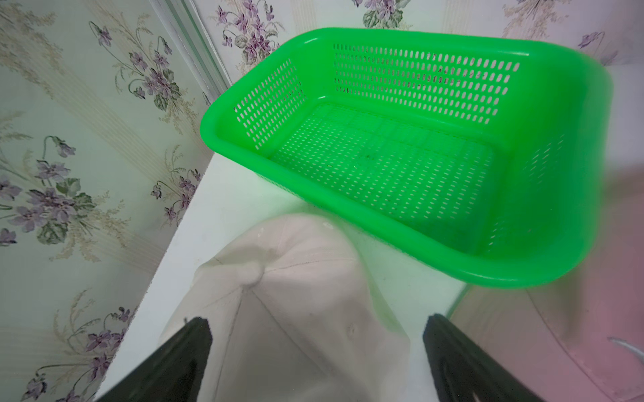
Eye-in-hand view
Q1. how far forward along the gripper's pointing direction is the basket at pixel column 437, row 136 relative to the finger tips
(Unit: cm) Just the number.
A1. 25.4

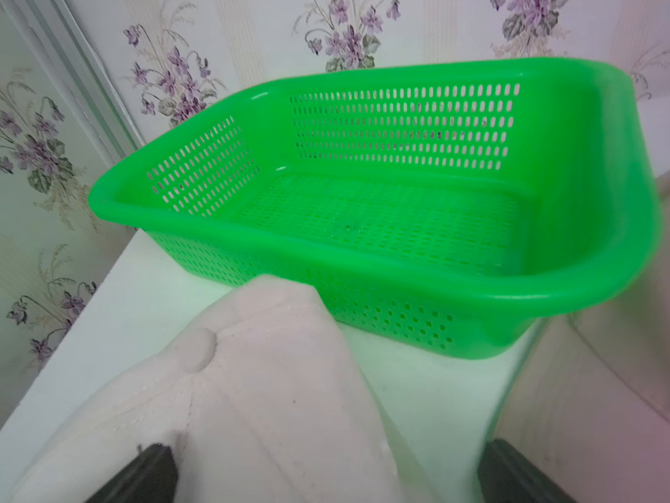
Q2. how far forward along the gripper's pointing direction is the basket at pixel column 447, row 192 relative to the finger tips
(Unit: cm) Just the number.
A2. 26.2

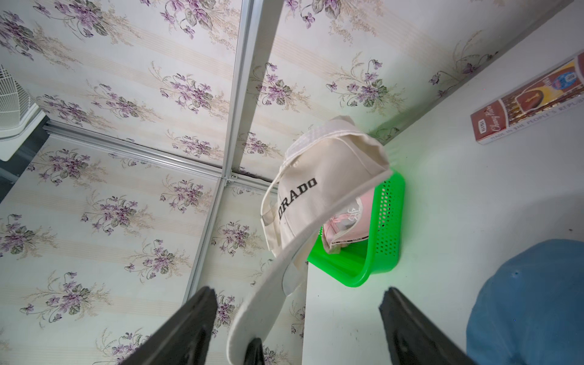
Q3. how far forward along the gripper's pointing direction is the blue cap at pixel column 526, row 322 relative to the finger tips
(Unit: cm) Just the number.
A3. 3.2

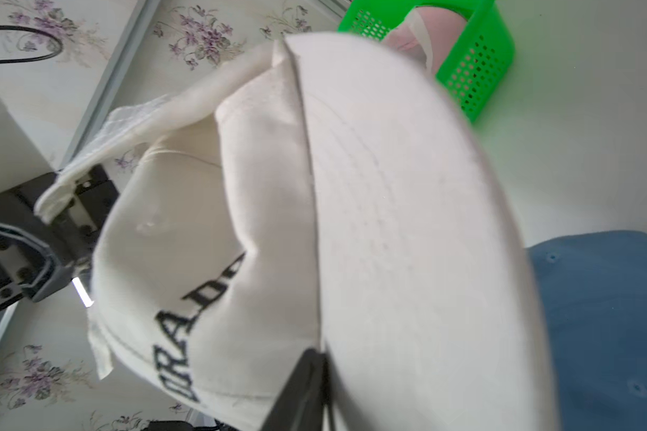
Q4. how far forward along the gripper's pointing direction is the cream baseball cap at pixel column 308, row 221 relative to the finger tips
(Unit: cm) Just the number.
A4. 2.2

